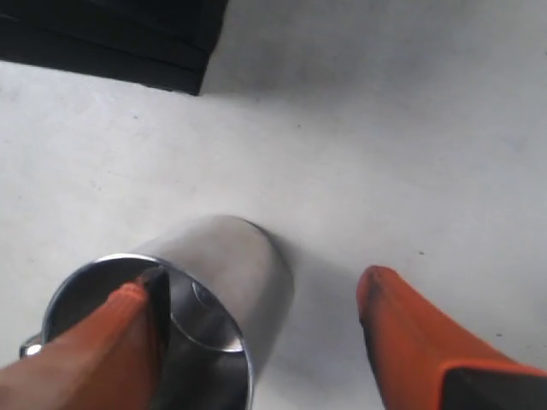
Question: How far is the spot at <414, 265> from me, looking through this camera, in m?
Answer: about 0.196 m

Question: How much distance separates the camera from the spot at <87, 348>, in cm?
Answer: about 7.5 cm

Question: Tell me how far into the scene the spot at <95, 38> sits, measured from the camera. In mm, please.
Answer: about 131 mm

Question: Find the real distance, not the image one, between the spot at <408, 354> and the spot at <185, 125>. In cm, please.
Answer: about 16.3 cm

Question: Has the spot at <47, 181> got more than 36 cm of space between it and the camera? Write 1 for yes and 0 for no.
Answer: 0

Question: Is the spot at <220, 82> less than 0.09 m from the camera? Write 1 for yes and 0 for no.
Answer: 0

